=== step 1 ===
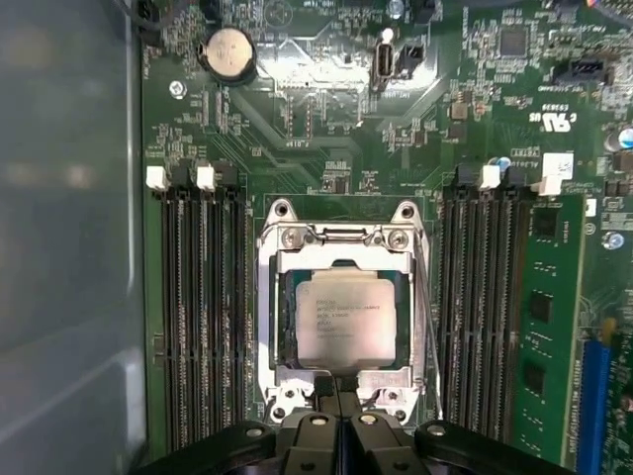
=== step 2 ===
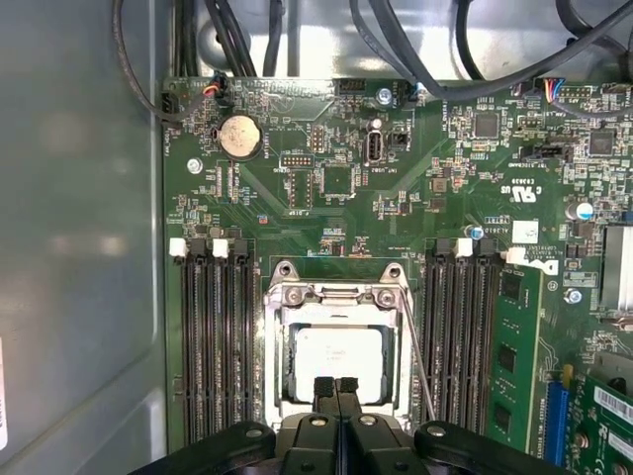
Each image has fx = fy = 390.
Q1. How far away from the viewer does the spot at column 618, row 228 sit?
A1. 19.2cm.

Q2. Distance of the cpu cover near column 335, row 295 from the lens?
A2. 19.7cm.

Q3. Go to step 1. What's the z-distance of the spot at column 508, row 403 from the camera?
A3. 17.6cm.

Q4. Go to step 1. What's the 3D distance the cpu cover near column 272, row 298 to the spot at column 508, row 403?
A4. 11.7cm.

